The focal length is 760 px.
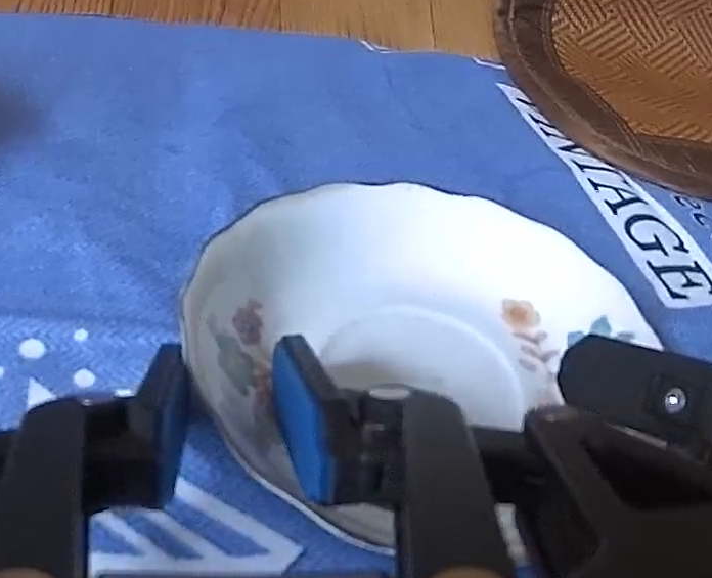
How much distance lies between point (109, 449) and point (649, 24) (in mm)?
437

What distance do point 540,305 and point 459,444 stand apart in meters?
0.112

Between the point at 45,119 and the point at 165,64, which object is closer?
the point at 45,119

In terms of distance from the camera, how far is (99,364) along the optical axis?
0.167m

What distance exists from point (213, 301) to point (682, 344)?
0.141 metres

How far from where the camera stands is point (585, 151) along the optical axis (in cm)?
32.2

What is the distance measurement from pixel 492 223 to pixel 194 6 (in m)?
0.238

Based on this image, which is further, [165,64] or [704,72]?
[704,72]

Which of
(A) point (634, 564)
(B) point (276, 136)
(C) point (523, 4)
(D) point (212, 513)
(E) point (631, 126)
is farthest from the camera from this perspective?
(C) point (523, 4)

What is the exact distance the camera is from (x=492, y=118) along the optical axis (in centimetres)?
32.4

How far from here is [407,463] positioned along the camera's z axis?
0.291 feet

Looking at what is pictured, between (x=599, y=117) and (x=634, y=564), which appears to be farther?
(x=599, y=117)

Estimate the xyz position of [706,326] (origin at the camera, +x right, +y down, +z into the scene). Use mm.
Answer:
(113, 15, 227)

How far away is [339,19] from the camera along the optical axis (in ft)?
1.278

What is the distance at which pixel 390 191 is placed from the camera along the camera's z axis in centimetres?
19.7

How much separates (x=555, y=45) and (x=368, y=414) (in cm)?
35.9

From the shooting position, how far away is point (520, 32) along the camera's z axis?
408 millimetres

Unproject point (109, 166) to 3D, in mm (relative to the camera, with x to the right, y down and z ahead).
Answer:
(-78, -38, 231)

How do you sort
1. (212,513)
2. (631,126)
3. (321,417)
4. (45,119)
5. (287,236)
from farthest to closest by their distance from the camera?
1. (631,126)
2. (45,119)
3. (287,236)
4. (212,513)
5. (321,417)

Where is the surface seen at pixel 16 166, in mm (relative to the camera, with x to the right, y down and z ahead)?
(-106, -37, 220)

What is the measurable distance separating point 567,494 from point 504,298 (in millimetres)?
121

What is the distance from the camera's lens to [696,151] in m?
0.326

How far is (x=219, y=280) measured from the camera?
17.0 cm
